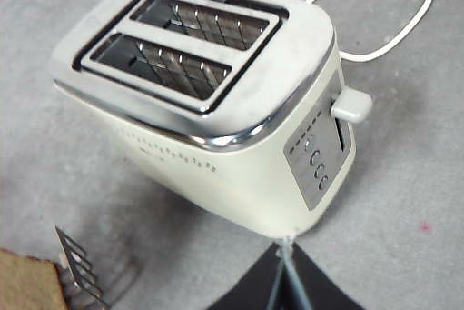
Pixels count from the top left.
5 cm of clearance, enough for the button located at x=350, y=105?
yes
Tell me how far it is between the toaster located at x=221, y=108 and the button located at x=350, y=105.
10.2 cm
